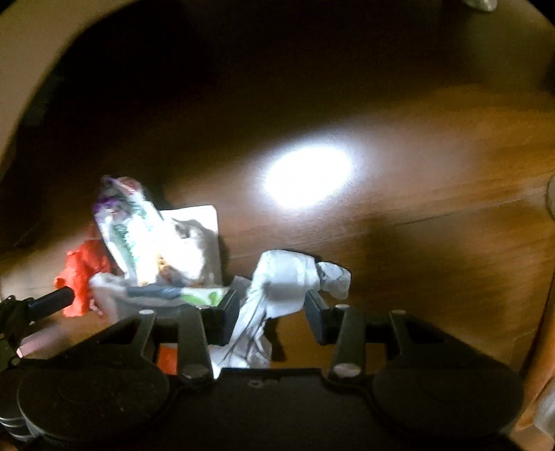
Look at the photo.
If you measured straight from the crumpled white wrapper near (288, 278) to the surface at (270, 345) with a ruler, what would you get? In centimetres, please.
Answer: About 7.0 centimetres
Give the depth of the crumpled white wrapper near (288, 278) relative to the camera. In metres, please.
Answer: About 0.182 metres
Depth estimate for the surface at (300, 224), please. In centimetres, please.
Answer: About 19.9 centimetres
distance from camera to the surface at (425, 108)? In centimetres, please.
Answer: About 15.3 centimetres
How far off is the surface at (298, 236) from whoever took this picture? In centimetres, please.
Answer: About 20.1 centimetres
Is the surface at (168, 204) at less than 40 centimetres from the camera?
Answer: Yes
